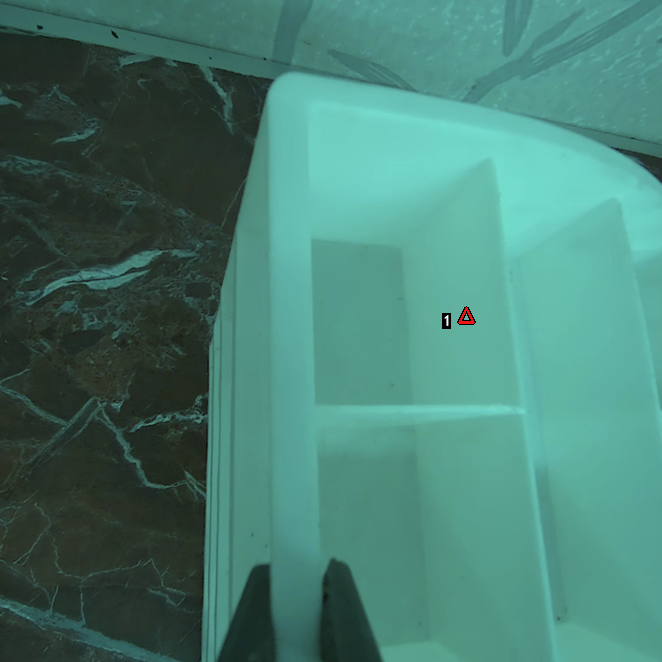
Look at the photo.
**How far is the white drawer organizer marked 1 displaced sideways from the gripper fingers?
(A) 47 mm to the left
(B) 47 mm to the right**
B

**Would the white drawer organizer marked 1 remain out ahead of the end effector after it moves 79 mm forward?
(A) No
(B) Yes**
A

